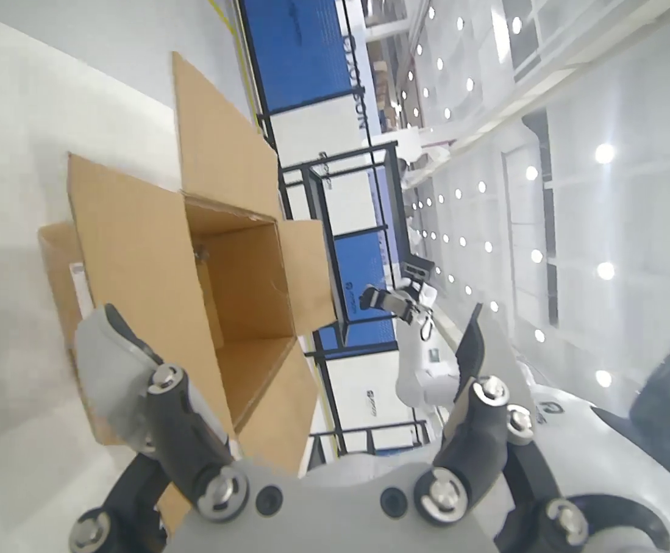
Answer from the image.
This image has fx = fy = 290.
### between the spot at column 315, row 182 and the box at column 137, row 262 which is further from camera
The spot at column 315, row 182 is further.

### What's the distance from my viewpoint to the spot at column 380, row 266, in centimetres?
Approximately 335.0 centimetres.

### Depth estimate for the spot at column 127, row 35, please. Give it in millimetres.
Roughly 1306 millimetres.

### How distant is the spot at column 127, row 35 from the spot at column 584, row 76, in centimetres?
Close to 496.1 centimetres.

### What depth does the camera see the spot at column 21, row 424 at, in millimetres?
Around 213 millimetres.

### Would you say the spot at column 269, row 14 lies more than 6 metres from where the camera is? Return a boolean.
false

